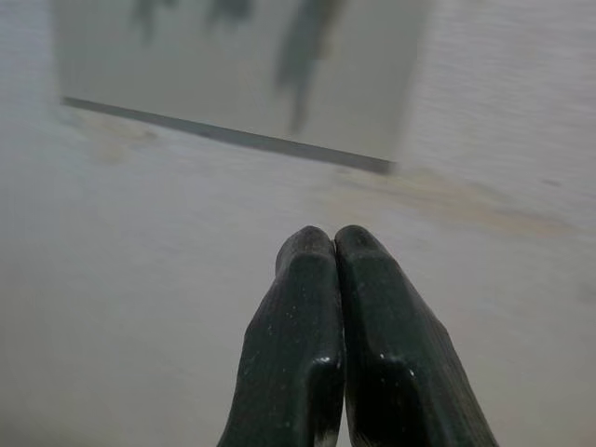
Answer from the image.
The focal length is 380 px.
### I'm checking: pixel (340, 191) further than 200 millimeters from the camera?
Yes

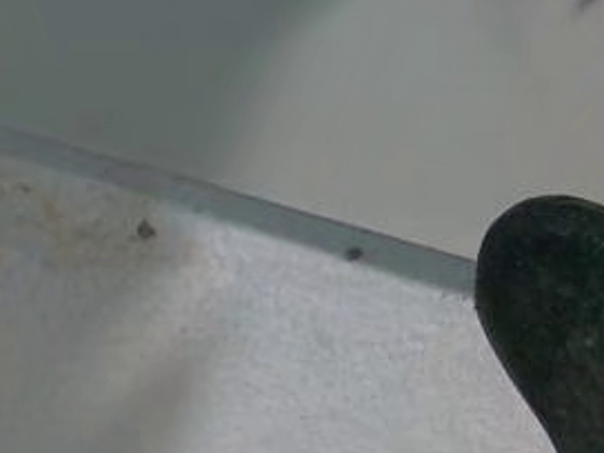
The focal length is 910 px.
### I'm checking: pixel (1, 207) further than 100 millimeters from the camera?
Yes

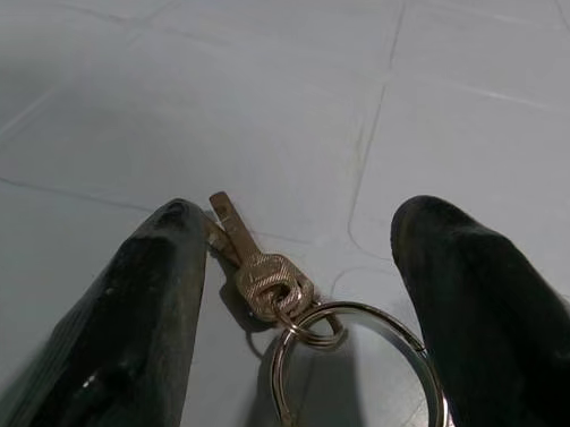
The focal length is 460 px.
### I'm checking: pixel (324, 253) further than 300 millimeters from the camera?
No

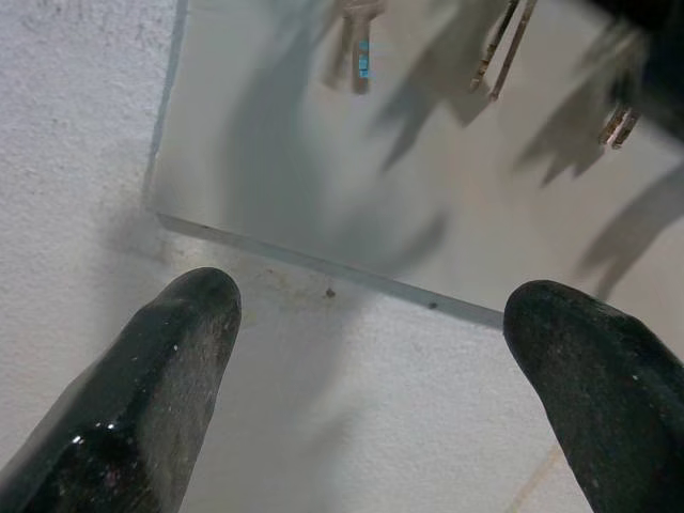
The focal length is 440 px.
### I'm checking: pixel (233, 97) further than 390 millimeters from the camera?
No

